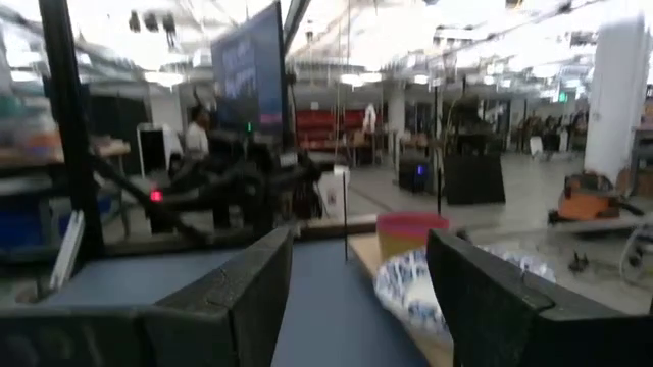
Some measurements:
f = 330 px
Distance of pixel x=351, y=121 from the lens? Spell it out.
five hundred twenty centimetres
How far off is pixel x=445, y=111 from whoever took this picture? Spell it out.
five hundred thirteen centimetres
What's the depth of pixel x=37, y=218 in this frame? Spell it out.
one hundred seventy centimetres
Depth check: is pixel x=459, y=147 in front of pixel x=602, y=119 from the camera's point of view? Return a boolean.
false
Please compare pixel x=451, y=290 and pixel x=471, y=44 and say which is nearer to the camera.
pixel x=451, y=290
